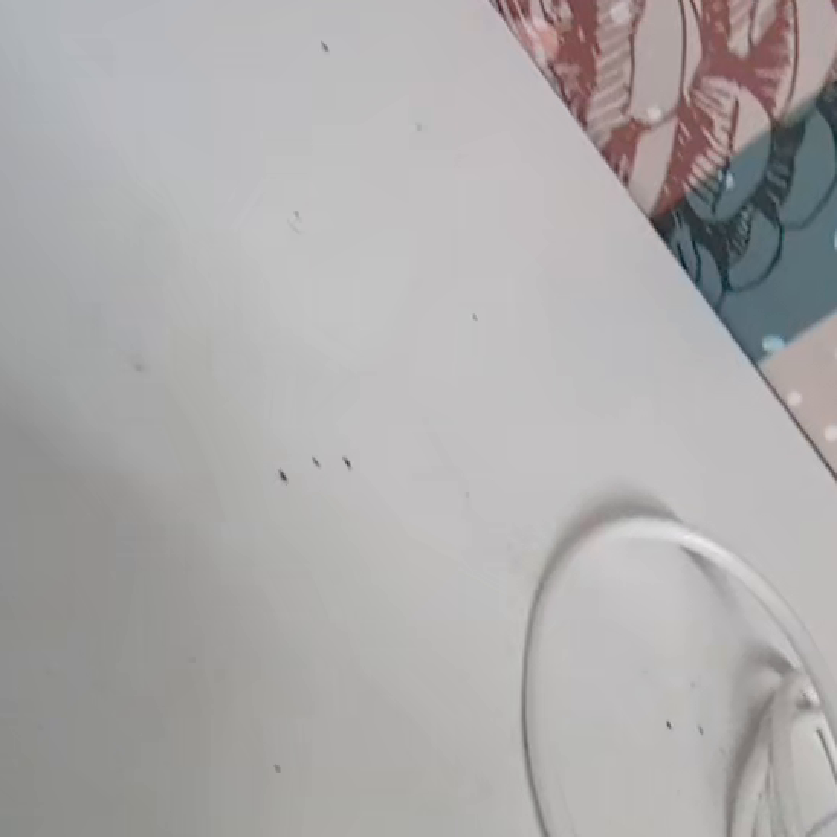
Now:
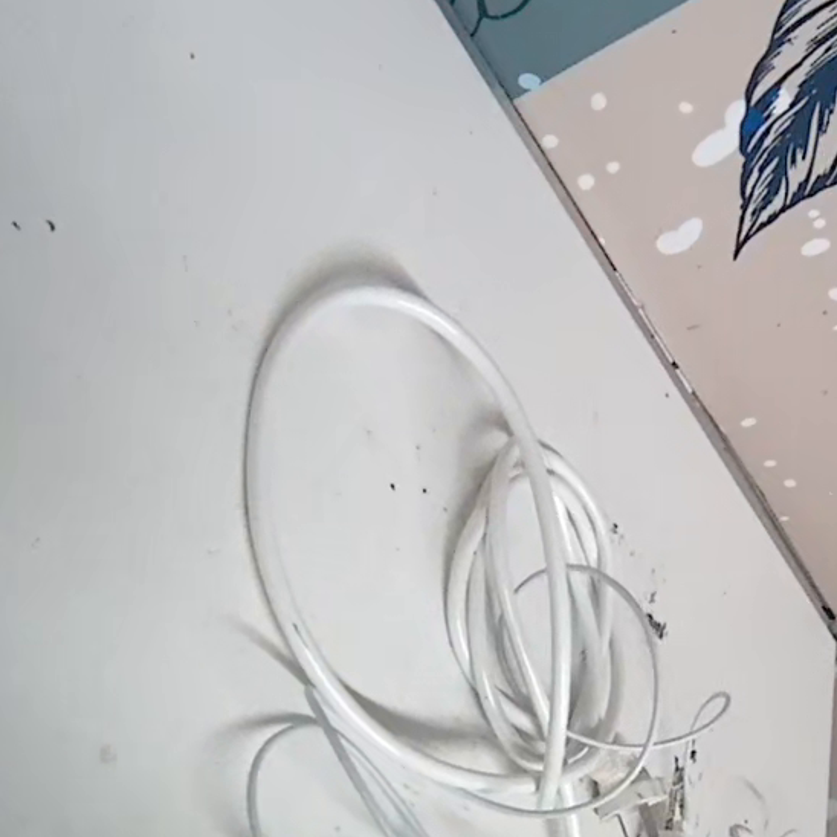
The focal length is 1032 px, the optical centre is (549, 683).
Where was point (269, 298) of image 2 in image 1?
[546, 533]
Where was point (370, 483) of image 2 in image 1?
[647, 722]
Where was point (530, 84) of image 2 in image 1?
[774, 346]
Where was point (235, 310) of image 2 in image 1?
[514, 546]
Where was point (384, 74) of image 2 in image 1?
[644, 335]
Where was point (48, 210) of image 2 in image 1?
[345, 449]
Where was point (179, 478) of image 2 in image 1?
[460, 711]
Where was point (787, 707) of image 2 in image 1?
out of view
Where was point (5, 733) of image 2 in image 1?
out of view
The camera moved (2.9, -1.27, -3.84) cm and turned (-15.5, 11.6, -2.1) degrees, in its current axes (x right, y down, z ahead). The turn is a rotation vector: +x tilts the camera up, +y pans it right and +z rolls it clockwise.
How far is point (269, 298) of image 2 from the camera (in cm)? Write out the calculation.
Same point in image 1: (546, 533)
Lens distortion: small, but non-square pixels can throw off triangulation
Estimated depth: about 32.9 cm
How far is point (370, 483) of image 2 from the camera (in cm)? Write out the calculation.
Same point in image 1: (647, 722)
Lens distortion: small, but non-square pixels can throw off triangulation
Estimated depth: about 36.7 cm
